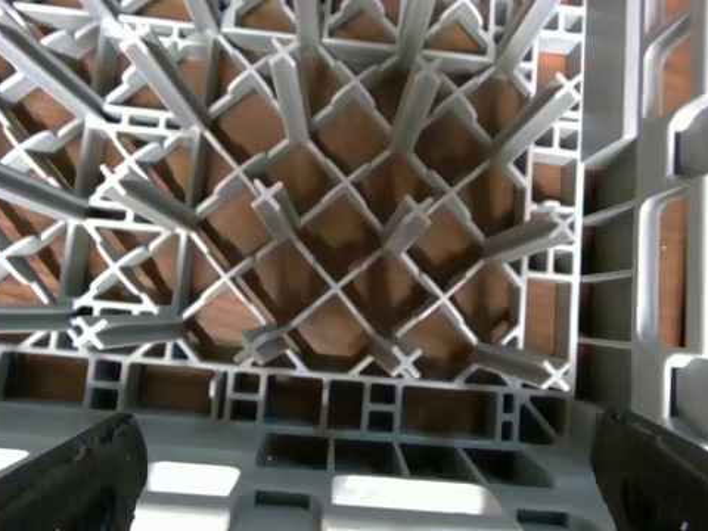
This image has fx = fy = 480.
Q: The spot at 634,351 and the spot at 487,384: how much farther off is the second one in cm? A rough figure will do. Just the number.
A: 4
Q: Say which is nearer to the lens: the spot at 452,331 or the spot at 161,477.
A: spot at 161,477
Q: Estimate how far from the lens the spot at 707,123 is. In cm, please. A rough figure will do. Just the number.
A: 18
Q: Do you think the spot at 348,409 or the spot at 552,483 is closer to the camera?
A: spot at 552,483
